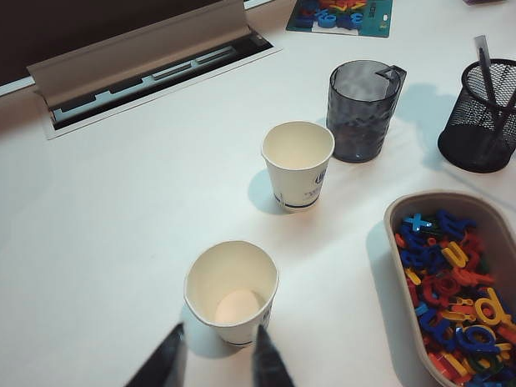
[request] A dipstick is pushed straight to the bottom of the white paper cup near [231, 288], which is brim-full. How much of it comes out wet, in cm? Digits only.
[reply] 7.8
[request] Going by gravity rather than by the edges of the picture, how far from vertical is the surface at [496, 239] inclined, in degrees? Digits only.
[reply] 15
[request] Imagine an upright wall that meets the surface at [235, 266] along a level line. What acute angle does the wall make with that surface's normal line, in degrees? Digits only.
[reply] 85
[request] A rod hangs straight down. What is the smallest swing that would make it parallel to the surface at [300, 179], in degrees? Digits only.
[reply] 7
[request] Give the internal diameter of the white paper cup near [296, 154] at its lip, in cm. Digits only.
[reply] 6.6
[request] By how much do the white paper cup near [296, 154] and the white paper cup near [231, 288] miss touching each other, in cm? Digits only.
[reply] 8.6
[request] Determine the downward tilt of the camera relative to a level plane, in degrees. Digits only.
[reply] 52
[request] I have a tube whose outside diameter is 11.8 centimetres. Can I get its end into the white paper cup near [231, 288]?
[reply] No
